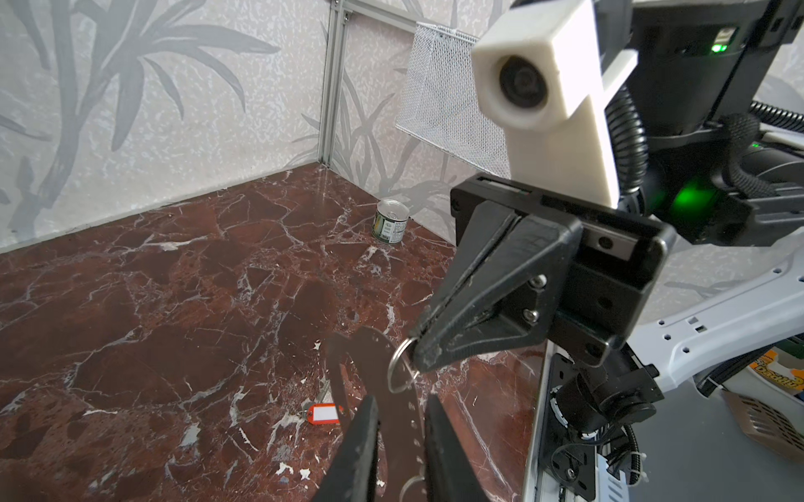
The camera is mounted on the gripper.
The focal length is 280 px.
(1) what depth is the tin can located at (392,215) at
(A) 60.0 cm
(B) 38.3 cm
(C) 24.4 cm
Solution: (A)
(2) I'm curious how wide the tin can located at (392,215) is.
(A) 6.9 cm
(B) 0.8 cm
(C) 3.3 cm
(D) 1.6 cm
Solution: (A)
